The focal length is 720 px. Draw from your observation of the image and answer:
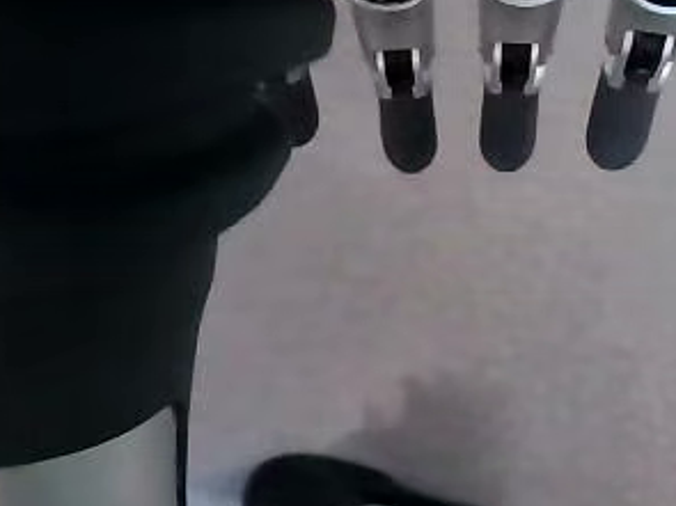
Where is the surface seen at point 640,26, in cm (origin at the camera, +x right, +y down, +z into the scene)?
(6.0, -4.5, 14.1)

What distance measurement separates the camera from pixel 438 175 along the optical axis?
0.632m

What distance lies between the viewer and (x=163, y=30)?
66 millimetres

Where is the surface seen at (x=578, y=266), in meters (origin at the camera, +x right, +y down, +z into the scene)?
(0.206, 0.011, 0.600)

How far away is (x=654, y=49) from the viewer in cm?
14.8

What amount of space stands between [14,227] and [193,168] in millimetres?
16

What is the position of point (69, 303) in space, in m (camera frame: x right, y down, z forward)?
(-0.026, 0.005, 0.076)

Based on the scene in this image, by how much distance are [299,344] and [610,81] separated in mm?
457

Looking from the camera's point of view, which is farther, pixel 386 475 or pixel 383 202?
pixel 383 202

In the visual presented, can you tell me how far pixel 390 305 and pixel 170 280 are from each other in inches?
20.65

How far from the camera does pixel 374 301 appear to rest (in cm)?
60.1

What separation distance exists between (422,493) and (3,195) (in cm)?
53.1

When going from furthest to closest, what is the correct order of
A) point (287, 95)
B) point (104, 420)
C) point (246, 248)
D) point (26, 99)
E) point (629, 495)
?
point (246, 248) → point (629, 495) → point (287, 95) → point (104, 420) → point (26, 99)

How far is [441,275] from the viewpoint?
0.604 meters

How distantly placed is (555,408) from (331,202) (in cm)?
25.6

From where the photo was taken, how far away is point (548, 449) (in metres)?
0.556

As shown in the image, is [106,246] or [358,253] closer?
[106,246]

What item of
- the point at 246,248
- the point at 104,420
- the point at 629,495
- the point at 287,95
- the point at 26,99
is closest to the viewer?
the point at 26,99

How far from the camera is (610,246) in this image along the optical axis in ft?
1.981

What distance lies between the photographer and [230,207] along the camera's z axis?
79mm

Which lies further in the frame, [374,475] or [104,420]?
[374,475]

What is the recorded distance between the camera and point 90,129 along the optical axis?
0.221ft
